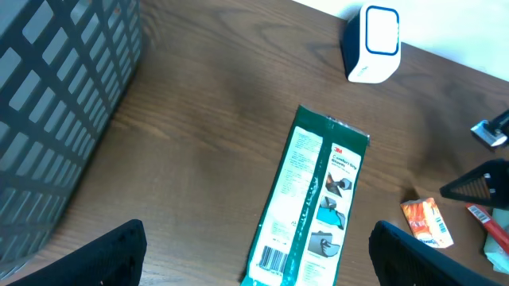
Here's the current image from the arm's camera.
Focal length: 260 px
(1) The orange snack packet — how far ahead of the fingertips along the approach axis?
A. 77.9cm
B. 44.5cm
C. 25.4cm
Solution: C
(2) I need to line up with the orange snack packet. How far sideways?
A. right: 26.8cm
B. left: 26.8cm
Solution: A
